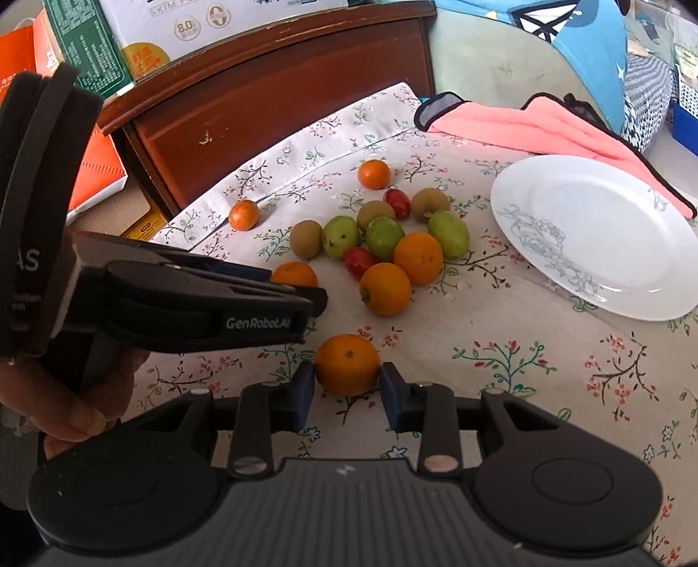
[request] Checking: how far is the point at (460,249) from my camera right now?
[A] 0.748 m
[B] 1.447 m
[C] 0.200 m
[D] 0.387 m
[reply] [C]
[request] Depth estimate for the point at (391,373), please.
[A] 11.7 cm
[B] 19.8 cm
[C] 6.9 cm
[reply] [A]
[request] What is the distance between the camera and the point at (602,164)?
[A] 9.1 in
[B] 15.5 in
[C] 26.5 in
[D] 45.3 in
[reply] [A]
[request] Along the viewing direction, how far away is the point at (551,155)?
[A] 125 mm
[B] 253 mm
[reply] [B]
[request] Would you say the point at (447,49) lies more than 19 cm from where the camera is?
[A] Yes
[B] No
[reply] [A]
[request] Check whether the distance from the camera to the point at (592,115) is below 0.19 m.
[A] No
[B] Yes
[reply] [A]
